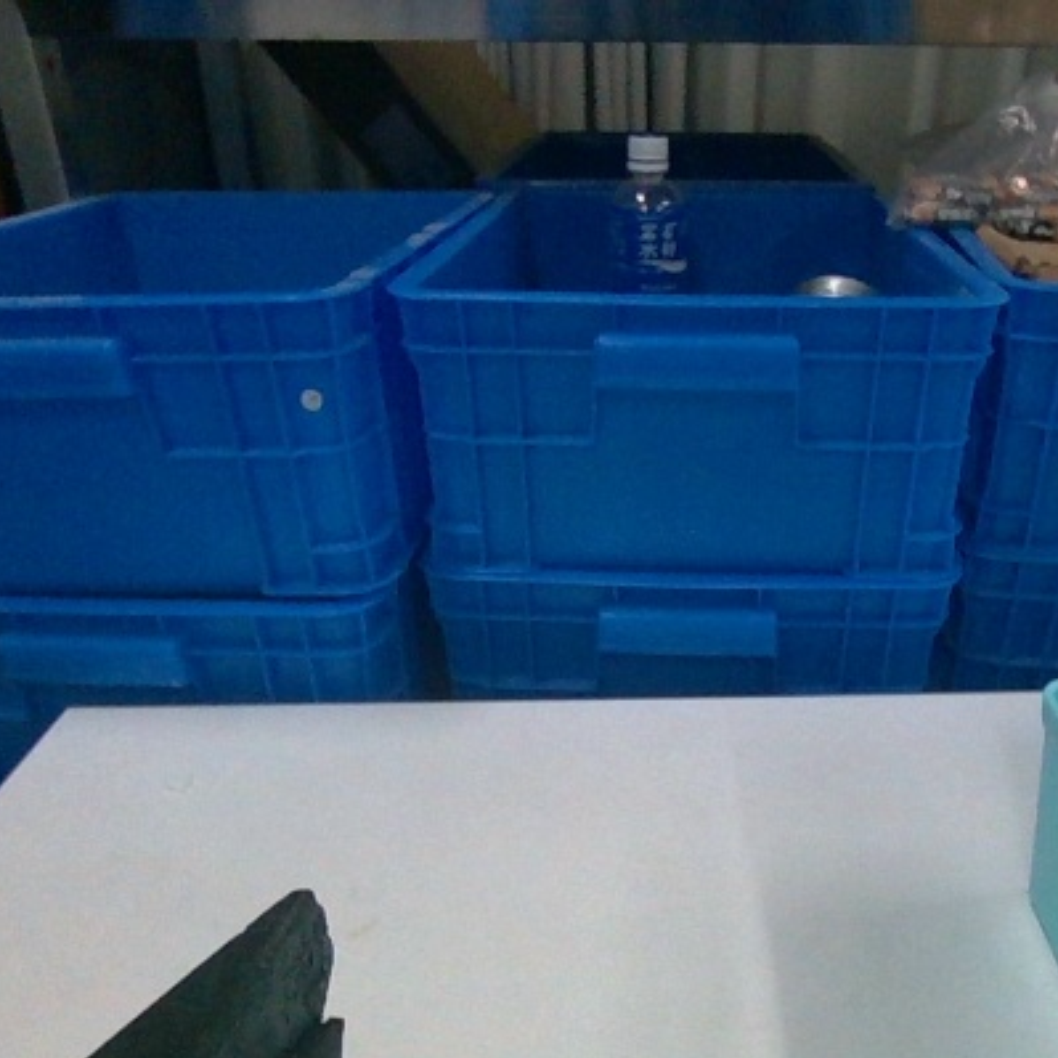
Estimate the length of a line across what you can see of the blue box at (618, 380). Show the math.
Actual size ≈ 28.9 cm
Opposite edges: (422, 380), (974, 380)
Size in the image = 974 - 422 = 552 px
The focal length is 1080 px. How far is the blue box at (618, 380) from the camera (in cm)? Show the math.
Distance = focal length * actual size / size in the image = 1080 * 28.9 / 552 = 56.5 cm
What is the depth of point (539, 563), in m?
0.618
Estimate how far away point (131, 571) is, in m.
0.573
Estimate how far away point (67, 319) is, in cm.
50.2
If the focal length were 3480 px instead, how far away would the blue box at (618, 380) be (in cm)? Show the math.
Distance = focal length * actual size / size in the image = 3480 * 28.9 / 552 = 182.2 cm
